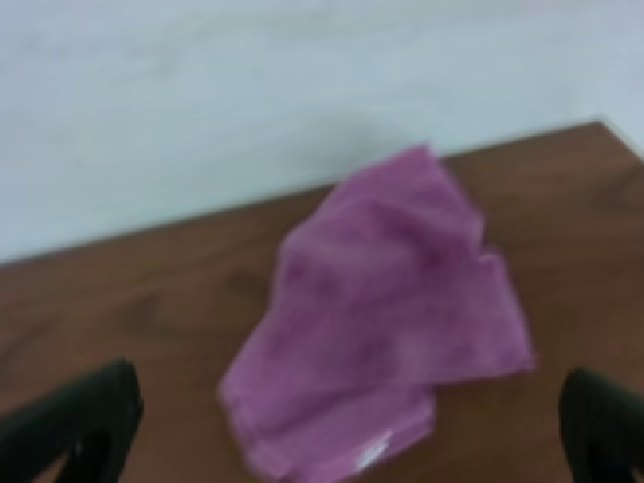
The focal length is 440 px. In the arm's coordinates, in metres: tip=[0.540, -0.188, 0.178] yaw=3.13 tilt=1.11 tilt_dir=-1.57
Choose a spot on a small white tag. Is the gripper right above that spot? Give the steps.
Small white tag: at (374, 450)
Going straight down, the gripper lands: below the picture
Gap right in the picture ≈ 0.012 m
Gap up in the picture ≈ 0.032 m
Picture right, in the arm's axes = (cos(yaw), sin(yaw)) = (cos(3.13), sin(3.13)) = (-1.000, 0.012)
Picture up, in the arm's axes = (-sin(yaw), cos(yaw)) = (-0.012, -1.000)
Move = gap right · picture right + gap up · picture up = 0.012 · (-1.000, 0.012) + 0.032 · (-0.012, -1.000) = (-0.012, -0.032) m
New position = tip + move = (0.540, -0.188) + (-0.012, -0.032) = (0.528, -0.220) m
Length of the move = √((-0.012)² + (-0.032)²) = 0.034 m
Lined up (within 0.02 m)? 0.034 ≥ 0.02, so no
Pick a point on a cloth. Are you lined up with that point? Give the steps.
Cloth: at (393, 321)
Going straight down, the gripper lands: below the picture
Gap right in the picture ≈ 0.027 m
Gap up in the picture ≈ 0.116 m
Picture right, in the arm's axes = (cos(yaw), sin(yaw)) = (cos(3.13), sin(3.13)) = (-1.000, 0.012)
Picture up, in the arm's axes = (-sin(yaw), cos(yaw)) = (-0.012, -1.000)
Move = gap right · picture right + gap up · picture up = 0.027 · (-1.000, 0.012) + 0.116 · (-0.012, -1.000) = (-0.028, -0.116) m
New position = tip + move = (0.540, -0.188) + (-0.028, -0.116) = (0.512, -0.304) m
Length of the move = √((-0.028)² + (-0.116)²) = 0.119 m
Lined up (within 0.02 m)? 0.119 ≥ 0.02, so no
